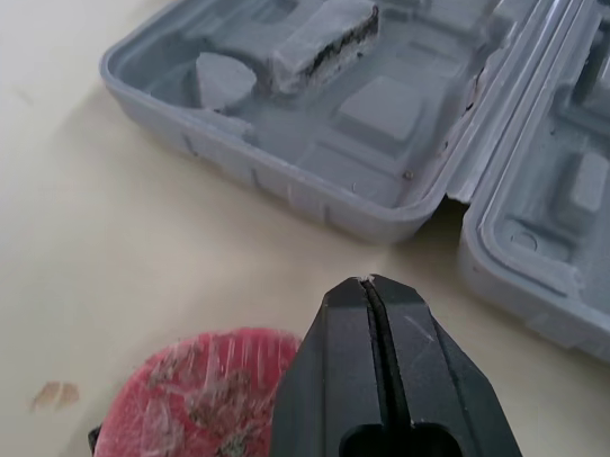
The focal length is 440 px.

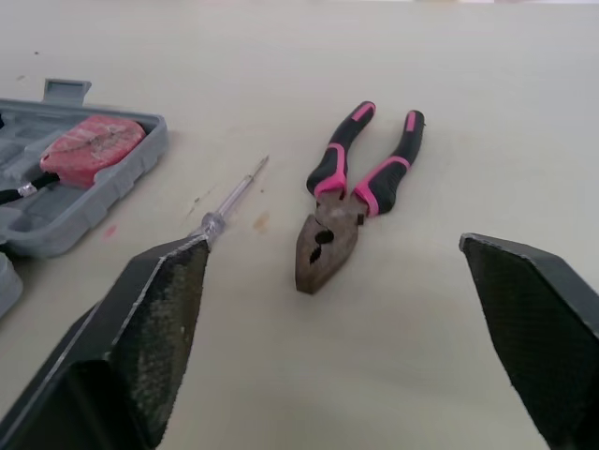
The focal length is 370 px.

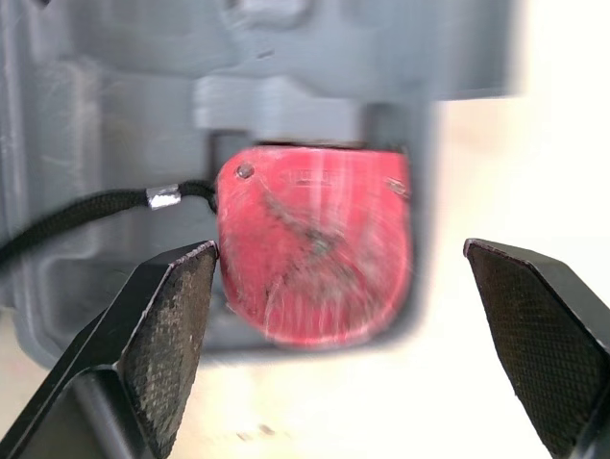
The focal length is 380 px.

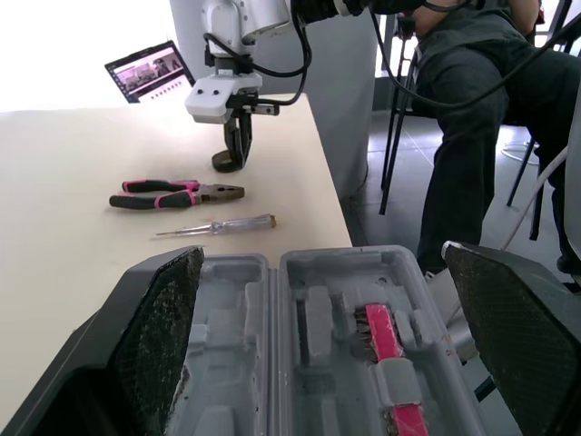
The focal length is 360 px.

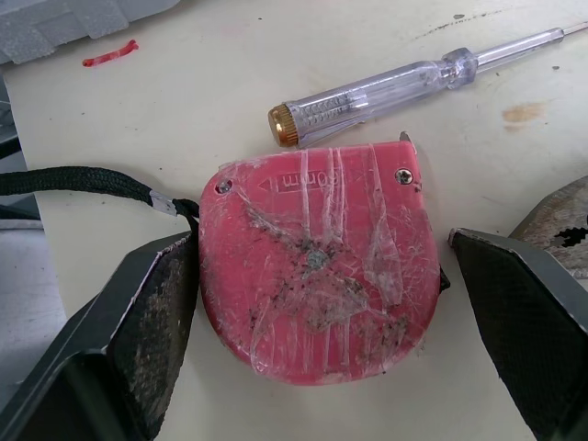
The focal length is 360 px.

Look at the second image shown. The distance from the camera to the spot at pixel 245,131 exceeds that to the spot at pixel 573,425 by 19.5 centimetres.
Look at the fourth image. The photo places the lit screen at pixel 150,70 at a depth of 91.1 centimetres.
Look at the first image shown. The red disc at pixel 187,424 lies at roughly 9.3 centimetres from the camera.
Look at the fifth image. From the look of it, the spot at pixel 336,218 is 8.7 centimetres from the camera.
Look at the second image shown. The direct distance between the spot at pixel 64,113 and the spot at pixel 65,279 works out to 16.1 centimetres.
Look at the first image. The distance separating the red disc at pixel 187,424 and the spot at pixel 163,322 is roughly 3.1 centimetres.
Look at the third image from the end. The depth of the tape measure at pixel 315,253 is 10.1 centimetres.
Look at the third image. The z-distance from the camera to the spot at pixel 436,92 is 11.5 centimetres.
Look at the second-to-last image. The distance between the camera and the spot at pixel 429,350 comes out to 23.9 centimetres.
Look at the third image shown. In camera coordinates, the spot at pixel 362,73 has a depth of 11.3 centimetres.
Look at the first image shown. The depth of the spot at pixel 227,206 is 13.4 centimetres.
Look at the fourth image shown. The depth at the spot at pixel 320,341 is 24.7 centimetres.
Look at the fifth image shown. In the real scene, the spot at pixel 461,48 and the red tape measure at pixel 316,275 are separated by 9.5 centimetres, point to point.
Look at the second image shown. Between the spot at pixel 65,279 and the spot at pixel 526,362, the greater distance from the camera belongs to the spot at pixel 65,279.
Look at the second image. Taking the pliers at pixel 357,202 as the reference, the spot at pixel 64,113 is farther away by 8.2 centimetres.
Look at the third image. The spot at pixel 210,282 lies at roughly 9.8 centimetres from the camera.
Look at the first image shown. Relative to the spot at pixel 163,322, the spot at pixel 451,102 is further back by 4.3 centimetres.
